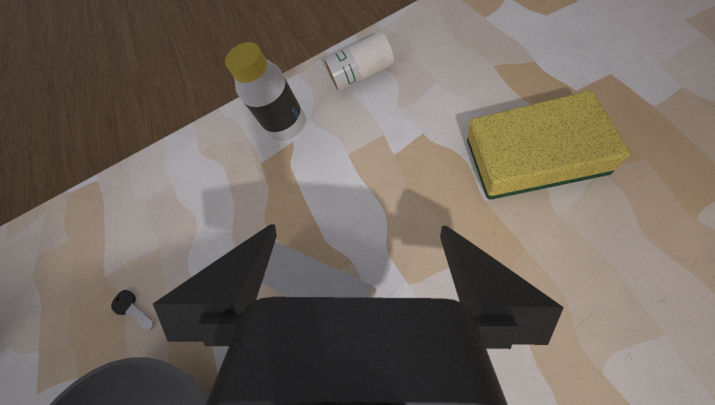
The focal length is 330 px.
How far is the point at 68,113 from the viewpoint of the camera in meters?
1.80

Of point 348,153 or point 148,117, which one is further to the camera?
point 148,117

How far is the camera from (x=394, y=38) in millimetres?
355

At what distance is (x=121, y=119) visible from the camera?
1683 millimetres

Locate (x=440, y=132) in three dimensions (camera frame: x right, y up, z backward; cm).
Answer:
(7.4, 6.2, -29.5)

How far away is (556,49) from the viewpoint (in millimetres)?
305

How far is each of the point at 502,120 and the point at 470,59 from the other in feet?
0.33

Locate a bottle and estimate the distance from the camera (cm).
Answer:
(265,92), 27.3 cm

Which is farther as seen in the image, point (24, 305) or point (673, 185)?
point (24, 305)

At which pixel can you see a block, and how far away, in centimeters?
(310,277), 24.1 centimeters

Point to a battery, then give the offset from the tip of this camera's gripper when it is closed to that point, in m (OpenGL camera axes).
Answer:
[360, 61], offset (0.002, 0.149, -0.121)

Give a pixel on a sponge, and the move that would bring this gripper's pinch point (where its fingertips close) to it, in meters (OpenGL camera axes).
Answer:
(545, 145), offset (0.134, 0.057, -0.046)

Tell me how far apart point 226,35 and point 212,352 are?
1.93 meters

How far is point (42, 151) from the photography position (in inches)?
67.40

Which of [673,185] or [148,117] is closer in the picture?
[673,185]

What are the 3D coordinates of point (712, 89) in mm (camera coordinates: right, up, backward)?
(277, 88, -259)

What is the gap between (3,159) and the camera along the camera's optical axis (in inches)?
69.08

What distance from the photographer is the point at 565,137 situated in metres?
0.24

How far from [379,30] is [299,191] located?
205 millimetres

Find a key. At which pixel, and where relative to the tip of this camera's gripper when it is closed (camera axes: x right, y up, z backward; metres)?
[131, 309], offset (-0.195, -0.075, -0.092)

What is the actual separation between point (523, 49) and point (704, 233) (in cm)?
20.3

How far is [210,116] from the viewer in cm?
36.6
